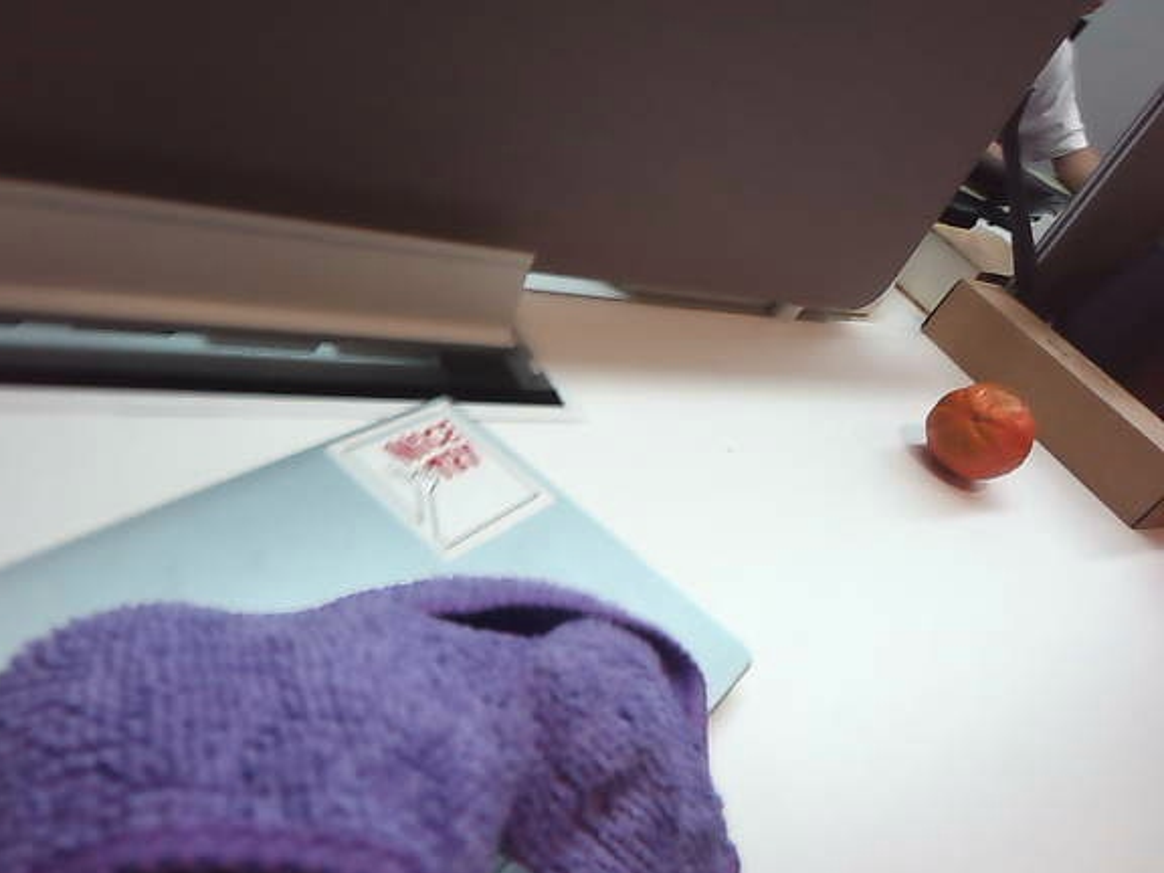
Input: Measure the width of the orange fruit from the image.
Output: 0.083 meters
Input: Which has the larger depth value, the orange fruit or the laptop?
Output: The orange fruit
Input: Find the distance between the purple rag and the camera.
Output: 0.090 meters
